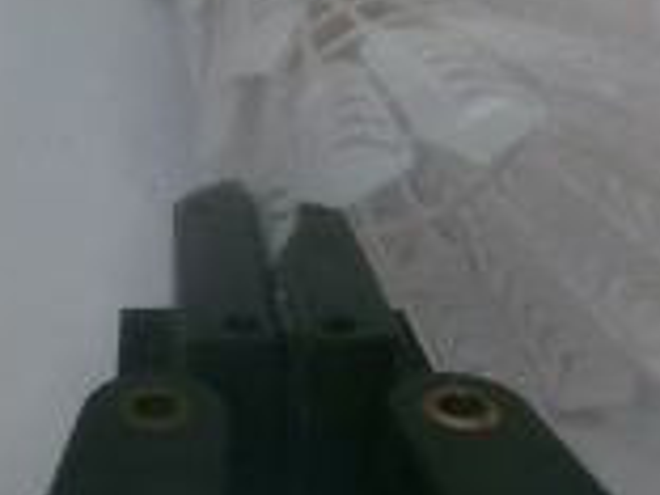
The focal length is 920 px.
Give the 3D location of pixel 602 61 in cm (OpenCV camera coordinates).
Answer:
(3.1, -2.2, 11.2)

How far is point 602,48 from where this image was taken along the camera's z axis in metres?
0.11

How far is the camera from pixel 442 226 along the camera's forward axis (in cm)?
11.1

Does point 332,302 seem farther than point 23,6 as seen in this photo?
No

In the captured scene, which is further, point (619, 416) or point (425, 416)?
point (619, 416)

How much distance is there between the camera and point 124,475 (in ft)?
0.21

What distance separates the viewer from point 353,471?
0.259 feet

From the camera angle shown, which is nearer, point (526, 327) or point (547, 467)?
point (547, 467)

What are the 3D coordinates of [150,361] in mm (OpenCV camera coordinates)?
(-16, 10, 83)

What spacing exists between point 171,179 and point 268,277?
0.07 metres

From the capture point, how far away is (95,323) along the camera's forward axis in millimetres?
136

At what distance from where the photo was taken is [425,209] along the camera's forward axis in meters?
0.11

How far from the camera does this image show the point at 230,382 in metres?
0.08

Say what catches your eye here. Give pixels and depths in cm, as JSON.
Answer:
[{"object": "overlapping feathers", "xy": [475, 99], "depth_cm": 10.1}]

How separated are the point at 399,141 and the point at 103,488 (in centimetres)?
5.3

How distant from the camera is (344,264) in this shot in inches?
3.52

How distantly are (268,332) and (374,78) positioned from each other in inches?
1.56

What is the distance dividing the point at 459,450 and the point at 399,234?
4.3 centimetres
